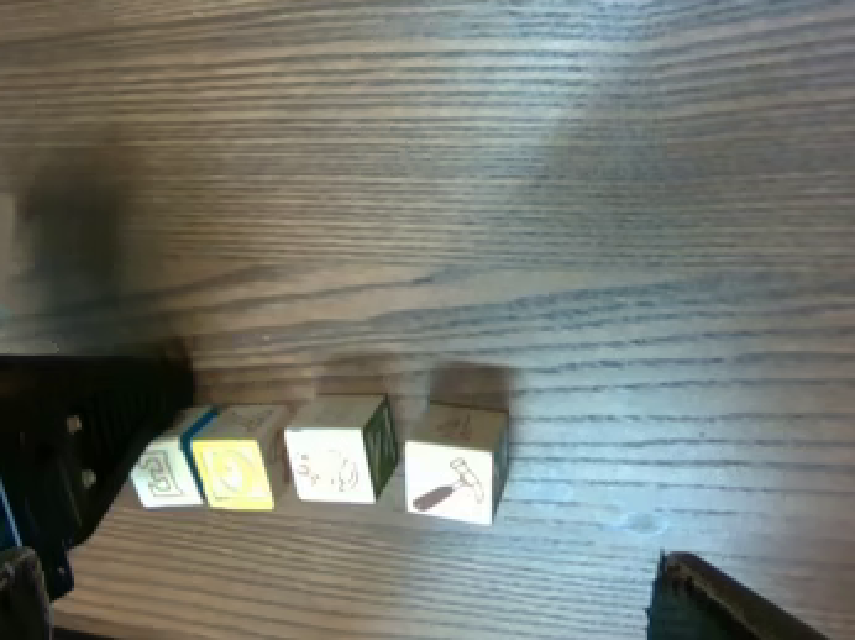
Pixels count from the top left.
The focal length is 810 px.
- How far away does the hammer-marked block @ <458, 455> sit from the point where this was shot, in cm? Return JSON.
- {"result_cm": 26.8}
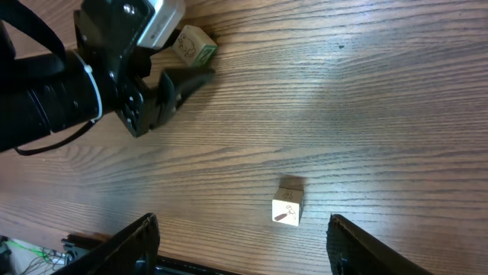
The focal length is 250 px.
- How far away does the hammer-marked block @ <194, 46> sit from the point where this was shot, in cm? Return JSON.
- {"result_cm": 25.6}
